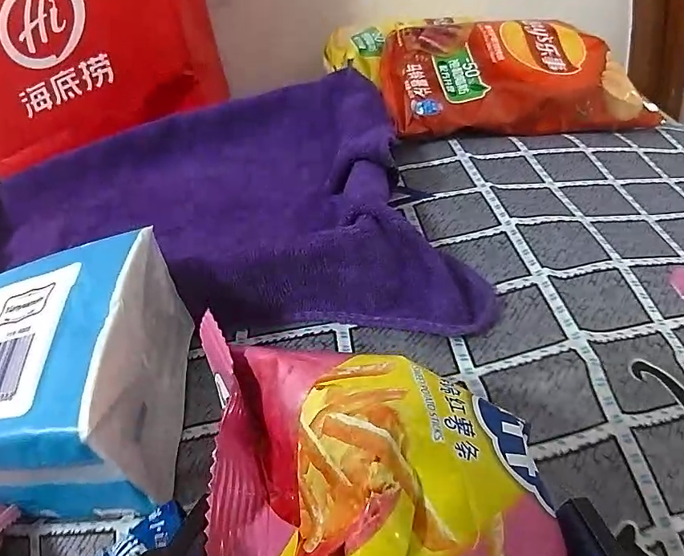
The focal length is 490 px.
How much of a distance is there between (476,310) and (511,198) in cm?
9.3

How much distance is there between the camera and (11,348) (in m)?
0.137

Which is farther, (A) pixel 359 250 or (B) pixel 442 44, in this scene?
(B) pixel 442 44

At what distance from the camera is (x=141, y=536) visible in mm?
125

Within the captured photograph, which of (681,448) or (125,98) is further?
(125,98)

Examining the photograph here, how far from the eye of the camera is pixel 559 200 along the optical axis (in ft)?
0.802

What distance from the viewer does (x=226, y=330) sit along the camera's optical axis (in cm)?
20.6

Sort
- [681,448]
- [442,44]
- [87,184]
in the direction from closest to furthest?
[681,448]
[442,44]
[87,184]

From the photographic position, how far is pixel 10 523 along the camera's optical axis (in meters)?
0.133

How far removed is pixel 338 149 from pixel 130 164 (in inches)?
7.62

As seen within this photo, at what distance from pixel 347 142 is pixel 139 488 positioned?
0.619ft

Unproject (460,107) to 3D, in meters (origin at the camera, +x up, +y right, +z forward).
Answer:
(0.112, 0.072, 0.298)

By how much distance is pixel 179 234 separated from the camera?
275 mm

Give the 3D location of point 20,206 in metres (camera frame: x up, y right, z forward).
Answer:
(0.073, -0.272, 0.353)

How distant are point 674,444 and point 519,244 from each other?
116 mm

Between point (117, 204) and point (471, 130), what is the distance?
244 mm

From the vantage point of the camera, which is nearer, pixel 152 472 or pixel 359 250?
pixel 152 472

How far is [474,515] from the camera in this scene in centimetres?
7.8

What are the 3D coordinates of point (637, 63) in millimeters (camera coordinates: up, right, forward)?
(279, 340, 482)

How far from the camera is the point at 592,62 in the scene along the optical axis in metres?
0.298

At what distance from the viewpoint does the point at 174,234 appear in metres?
0.278

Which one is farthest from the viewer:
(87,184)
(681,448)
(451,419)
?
(87,184)

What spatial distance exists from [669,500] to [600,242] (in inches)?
5.17
